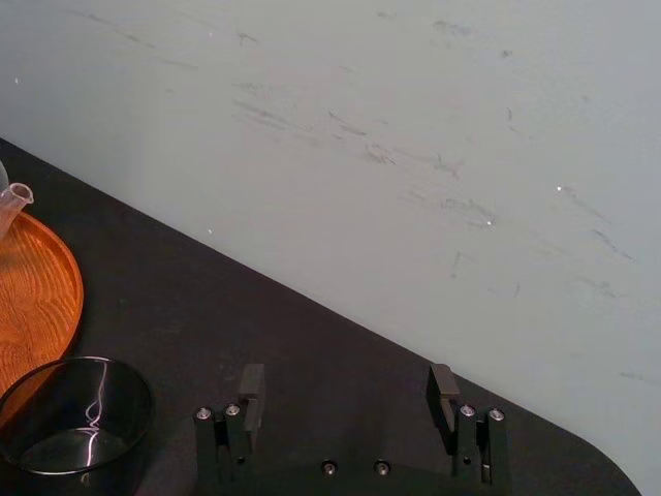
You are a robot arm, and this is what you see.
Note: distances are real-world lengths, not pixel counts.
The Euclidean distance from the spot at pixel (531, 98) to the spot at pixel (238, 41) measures 275 mm.
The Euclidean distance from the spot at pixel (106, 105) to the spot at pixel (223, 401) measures 368 mm.
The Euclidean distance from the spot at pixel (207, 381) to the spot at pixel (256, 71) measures 292 mm.
